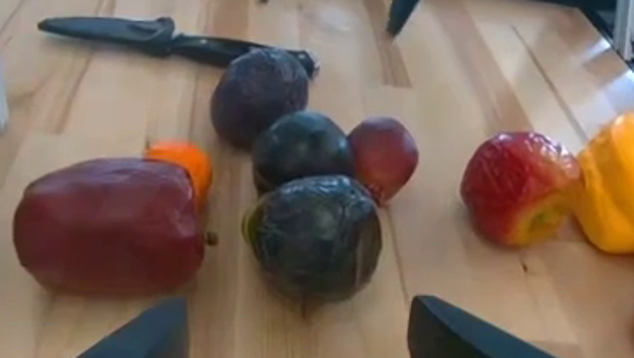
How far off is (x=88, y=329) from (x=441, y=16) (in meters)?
0.457

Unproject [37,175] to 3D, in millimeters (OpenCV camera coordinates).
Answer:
(-157, -2, 300)

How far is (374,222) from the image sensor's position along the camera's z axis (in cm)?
26.3

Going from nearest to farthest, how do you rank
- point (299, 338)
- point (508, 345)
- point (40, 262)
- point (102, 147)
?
1. point (508, 345)
2. point (40, 262)
3. point (299, 338)
4. point (102, 147)

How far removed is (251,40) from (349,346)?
283 mm

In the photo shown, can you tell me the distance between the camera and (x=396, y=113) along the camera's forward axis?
42.4cm

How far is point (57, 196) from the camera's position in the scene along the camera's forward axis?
0.225 m

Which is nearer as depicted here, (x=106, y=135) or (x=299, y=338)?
(x=299, y=338)

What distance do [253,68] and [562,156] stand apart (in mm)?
179

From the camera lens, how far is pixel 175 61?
415 millimetres

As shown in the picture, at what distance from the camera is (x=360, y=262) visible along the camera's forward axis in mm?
256

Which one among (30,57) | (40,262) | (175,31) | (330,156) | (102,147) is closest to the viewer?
(40,262)

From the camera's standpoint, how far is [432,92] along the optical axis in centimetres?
45.9

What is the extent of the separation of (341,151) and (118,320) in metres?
0.142

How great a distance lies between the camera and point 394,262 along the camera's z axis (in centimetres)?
31.1

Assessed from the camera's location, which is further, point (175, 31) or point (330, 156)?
point (175, 31)

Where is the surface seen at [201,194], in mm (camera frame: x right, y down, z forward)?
(-61, 8, 289)

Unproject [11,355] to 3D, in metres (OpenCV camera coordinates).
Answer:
(-0.130, 0.075, 0.221)

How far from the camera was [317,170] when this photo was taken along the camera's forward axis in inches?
11.57

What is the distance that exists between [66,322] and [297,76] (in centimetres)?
19.2

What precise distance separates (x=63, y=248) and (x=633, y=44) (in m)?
0.572

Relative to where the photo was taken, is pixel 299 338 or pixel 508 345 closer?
pixel 508 345

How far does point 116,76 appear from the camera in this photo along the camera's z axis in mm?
385
